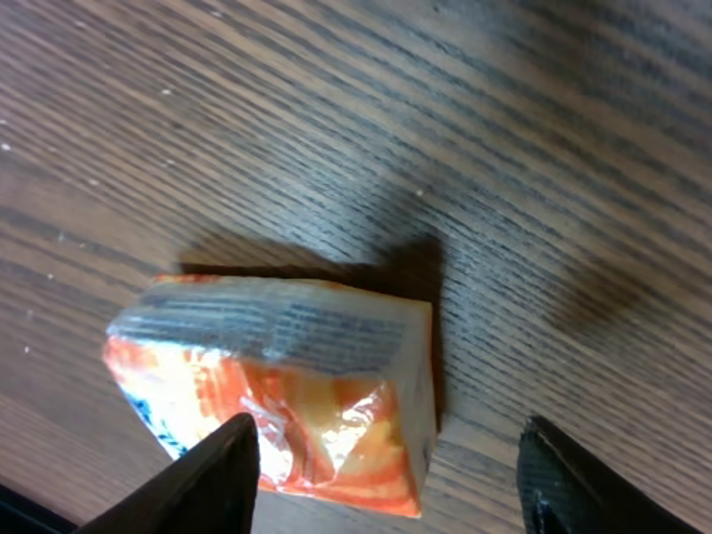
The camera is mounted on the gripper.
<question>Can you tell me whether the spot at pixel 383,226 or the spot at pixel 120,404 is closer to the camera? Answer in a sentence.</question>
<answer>Comparing how far the spot at pixel 383,226 and the spot at pixel 120,404 are from the camera, the nearer is the spot at pixel 383,226.</answer>
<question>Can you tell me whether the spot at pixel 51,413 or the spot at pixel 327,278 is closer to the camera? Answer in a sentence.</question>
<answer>Comparing how far the spot at pixel 51,413 and the spot at pixel 327,278 are from the camera, the nearer is the spot at pixel 327,278.</answer>
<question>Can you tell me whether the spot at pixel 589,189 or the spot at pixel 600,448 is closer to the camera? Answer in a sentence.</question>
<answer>Comparing how far the spot at pixel 589,189 and the spot at pixel 600,448 are from the camera, the nearer is the spot at pixel 589,189.</answer>
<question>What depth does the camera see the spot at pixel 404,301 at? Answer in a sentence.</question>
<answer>The spot at pixel 404,301 appears at a camera distance of 10.9 cm.</answer>
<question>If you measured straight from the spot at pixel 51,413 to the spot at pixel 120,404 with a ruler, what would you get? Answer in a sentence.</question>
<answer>Measured point to point, the spot at pixel 51,413 and the spot at pixel 120,404 are 4.2 cm apart.</answer>
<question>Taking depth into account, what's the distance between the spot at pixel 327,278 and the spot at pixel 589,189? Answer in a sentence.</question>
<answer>As the crow flies, the spot at pixel 327,278 to the spot at pixel 589,189 is 6.3 cm.</answer>
